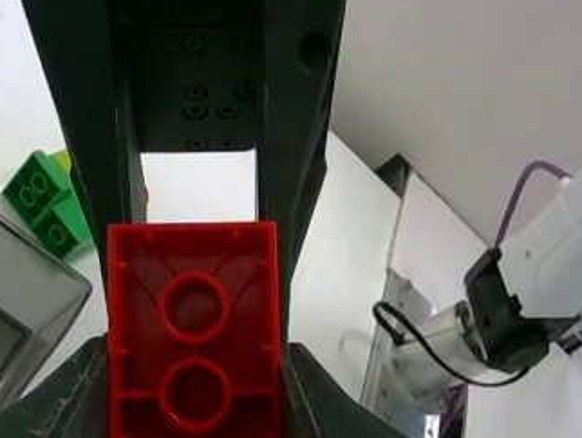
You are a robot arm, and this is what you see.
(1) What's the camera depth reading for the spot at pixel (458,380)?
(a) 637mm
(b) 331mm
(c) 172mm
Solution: (a)
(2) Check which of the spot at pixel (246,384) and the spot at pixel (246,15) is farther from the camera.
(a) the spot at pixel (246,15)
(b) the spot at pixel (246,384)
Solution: (a)
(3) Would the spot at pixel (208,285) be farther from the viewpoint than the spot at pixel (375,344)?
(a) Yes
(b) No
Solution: (b)
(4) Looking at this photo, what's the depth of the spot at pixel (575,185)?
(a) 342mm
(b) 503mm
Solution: (b)
